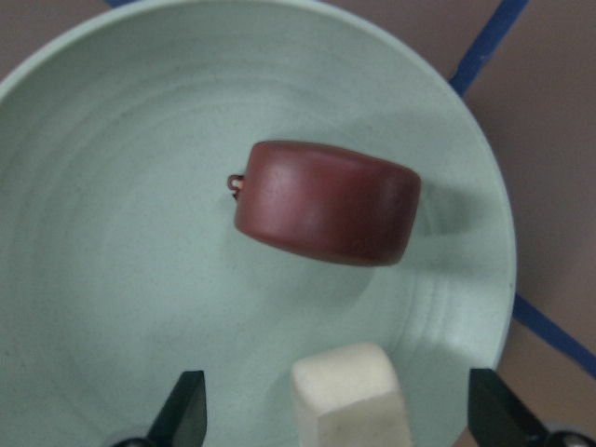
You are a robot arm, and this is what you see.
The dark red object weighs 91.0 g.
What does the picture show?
A dark red rounded object with a small loop and a whitish block-like object sit in a pale green dish, with dark gripper fingers at the bottom edge.

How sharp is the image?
Slightly blurry

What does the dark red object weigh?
The dark red object weighs 91.0 g.

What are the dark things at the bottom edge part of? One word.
Gripper

The surface at (12, 299) is how far from the camera? (in meters)
0.140

